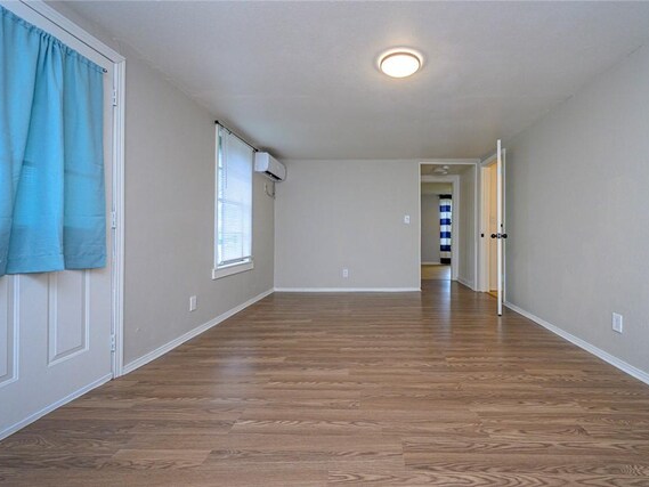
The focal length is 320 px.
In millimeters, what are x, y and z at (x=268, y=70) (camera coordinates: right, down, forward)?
(-403, -1264, 2356)

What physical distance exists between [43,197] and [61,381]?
938 mm

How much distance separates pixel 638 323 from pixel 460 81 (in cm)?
205

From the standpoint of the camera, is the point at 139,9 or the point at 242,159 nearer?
the point at 139,9

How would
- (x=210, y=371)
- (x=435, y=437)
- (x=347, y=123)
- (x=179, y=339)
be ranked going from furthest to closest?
(x=347, y=123) > (x=179, y=339) > (x=210, y=371) > (x=435, y=437)

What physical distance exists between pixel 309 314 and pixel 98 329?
2.16 meters

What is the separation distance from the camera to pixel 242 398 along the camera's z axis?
5.86 feet

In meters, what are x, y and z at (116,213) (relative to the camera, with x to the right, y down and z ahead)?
(-1.26, -0.18, 2.00)

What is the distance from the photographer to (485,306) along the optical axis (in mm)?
4030

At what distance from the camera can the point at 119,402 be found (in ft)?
5.76

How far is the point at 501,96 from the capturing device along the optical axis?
2699 millimetres

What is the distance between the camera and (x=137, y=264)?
2.19 meters

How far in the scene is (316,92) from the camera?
2706 millimetres

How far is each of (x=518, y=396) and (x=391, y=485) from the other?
1025 mm

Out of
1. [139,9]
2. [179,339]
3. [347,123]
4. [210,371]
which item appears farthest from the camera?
[347,123]

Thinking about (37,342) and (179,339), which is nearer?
(37,342)

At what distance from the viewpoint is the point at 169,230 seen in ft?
8.35

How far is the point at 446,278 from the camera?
6801 mm

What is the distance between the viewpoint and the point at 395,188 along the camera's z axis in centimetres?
516

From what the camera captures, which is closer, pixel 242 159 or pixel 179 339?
pixel 179 339

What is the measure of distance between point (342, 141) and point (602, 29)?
2752 millimetres

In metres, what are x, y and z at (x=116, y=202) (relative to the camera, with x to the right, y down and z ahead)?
(-1.26, -0.25, 2.00)

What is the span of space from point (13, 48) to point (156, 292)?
1.54 metres
